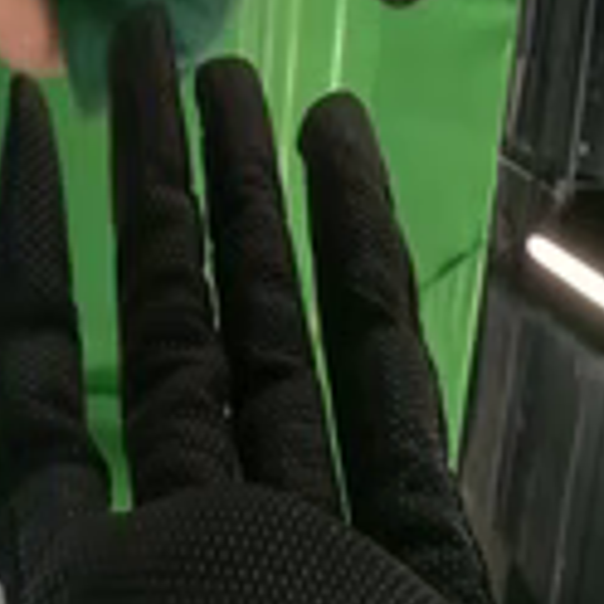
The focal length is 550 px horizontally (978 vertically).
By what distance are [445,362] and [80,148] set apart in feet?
3.22

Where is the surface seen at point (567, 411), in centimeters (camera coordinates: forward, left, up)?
(232.2, -103.0, -23.8)

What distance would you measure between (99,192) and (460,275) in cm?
90.9

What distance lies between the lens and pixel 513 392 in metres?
2.58

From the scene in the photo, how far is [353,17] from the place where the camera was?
1.35 m

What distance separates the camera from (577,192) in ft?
7.67

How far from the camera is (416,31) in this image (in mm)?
1368

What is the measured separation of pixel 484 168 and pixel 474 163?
2.6cm

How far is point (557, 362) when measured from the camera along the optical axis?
92.61 inches

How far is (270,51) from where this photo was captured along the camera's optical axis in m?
1.32

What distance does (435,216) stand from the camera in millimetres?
1438

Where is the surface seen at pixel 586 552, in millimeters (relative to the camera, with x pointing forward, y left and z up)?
(2275, -1073, -535)

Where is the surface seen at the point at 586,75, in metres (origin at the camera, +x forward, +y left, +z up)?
(2.330, -1.124, 0.513)

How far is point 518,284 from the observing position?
7.875ft

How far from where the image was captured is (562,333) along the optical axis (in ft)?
7.47
